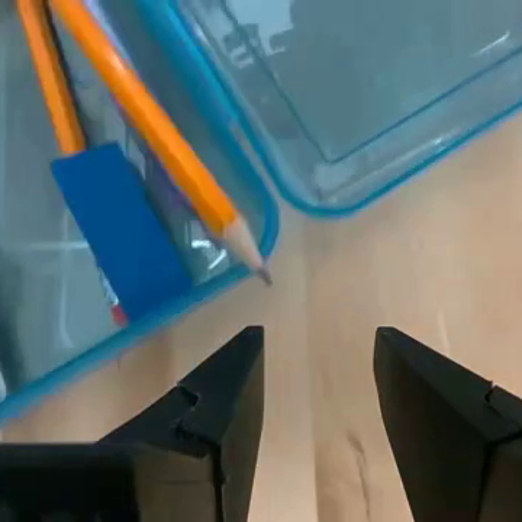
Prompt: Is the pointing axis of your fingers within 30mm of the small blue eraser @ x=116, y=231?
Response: No

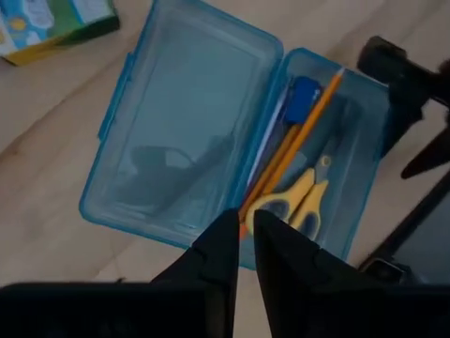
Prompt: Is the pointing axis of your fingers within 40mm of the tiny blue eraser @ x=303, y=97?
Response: No

